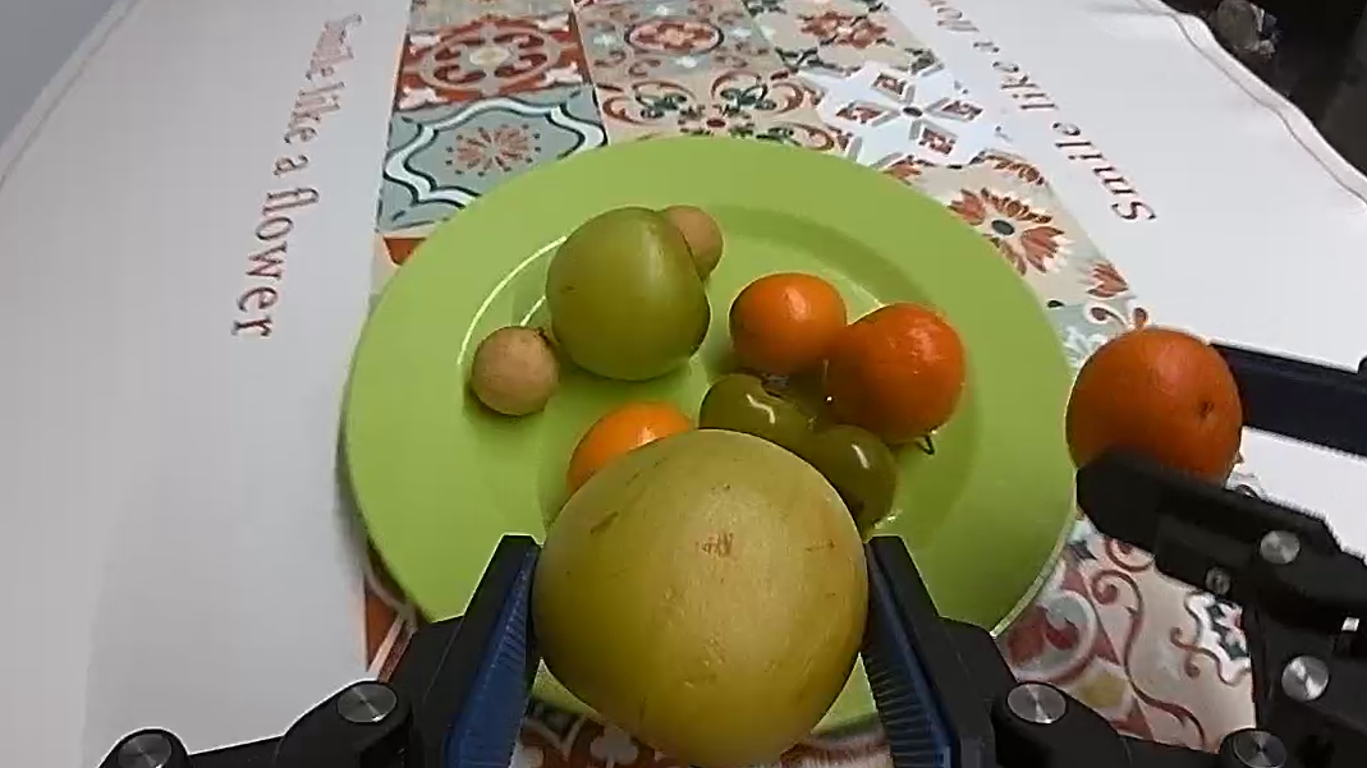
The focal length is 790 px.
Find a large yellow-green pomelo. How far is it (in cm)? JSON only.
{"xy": [698, 594], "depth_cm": 8.9}
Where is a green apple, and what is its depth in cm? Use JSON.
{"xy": [625, 290], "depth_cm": 21.1}
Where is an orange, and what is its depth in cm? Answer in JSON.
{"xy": [1154, 401], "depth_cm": 13.2}
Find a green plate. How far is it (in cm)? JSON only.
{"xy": [455, 456], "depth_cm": 20.8}
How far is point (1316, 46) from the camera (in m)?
1.724
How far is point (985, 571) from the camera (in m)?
0.187
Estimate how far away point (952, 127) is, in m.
0.356
